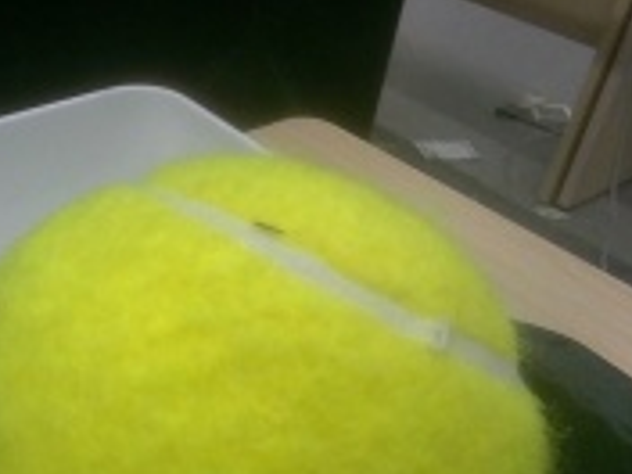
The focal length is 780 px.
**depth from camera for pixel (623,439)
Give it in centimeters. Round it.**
8 centimeters

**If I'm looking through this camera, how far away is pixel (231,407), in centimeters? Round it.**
7 centimeters

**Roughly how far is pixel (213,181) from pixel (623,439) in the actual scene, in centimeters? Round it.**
5 centimeters

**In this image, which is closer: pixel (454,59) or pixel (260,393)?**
Pixel (260,393)

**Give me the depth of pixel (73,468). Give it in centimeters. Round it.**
6 centimeters

